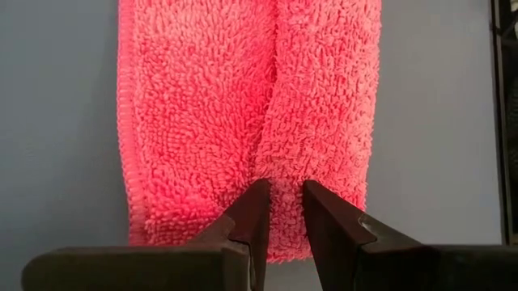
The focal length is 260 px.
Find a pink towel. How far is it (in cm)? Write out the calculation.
Pixel: (247, 82)
Edges: (118, 130), (371, 130)
Size in the image = 371 − 118 = 253 px
Physical size ≈ 10.3 cm
Distance from the camera = focal length × physical size ÷ size in the image = 260 × 10.3 ÷ 253 = 10.6 cm
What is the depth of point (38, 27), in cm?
8.8
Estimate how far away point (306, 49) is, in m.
0.11
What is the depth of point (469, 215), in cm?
19.2
